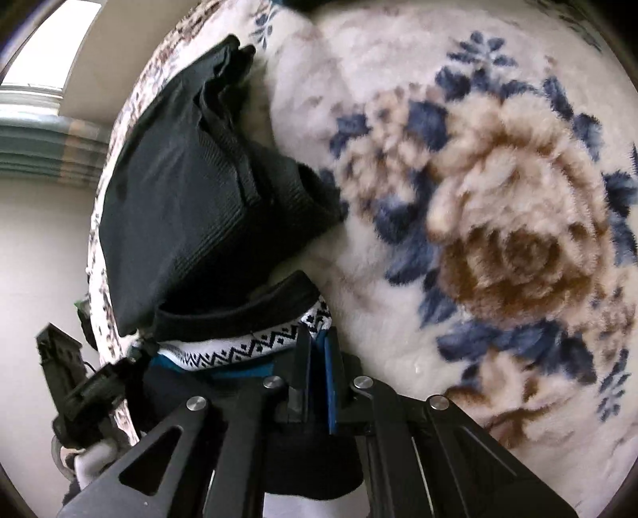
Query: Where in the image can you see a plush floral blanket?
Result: (499,219)
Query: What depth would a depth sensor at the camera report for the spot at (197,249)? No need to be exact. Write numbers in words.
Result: Fourteen centimetres.
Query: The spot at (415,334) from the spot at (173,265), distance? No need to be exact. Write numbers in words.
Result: Sixteen centimetres.
